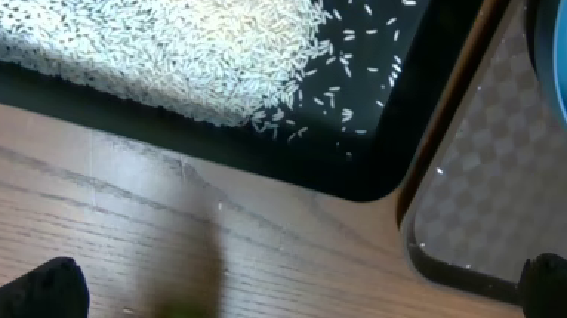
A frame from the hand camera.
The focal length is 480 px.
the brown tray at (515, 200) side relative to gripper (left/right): right
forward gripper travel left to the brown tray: 20.4 cm
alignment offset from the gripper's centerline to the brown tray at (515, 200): right by 15.1 cm, then down by 13.1 cm
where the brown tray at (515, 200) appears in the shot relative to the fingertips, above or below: above
